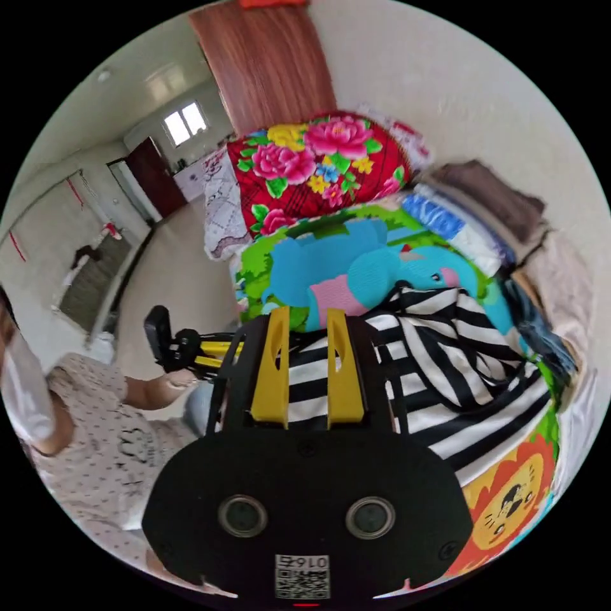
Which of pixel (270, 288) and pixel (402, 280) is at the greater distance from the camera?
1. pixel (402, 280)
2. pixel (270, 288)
2
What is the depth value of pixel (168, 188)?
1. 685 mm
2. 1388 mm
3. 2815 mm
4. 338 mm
3
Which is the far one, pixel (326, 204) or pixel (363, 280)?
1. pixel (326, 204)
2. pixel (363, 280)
1
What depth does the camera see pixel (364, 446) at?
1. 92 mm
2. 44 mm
2
